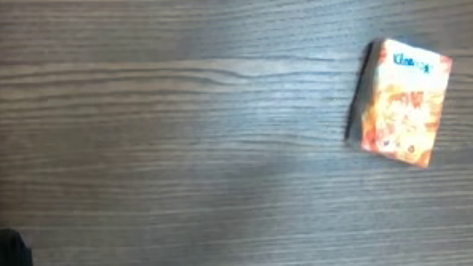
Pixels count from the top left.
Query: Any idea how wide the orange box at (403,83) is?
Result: 5.6 cm, roughly.
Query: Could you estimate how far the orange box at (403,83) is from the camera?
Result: I'd say 33.6 cm.
